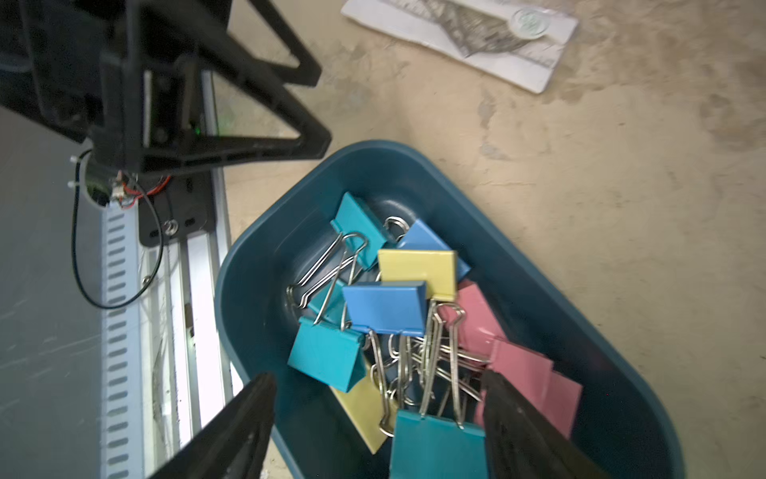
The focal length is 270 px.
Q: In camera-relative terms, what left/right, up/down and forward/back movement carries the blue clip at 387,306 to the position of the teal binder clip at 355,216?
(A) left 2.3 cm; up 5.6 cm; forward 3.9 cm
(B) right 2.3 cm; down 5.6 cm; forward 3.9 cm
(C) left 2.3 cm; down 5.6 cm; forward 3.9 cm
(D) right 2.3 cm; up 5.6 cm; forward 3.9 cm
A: (A) left 2.3 cm; up 5.6 cm; forward 3.9 cm
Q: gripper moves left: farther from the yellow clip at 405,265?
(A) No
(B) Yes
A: (B) Yes
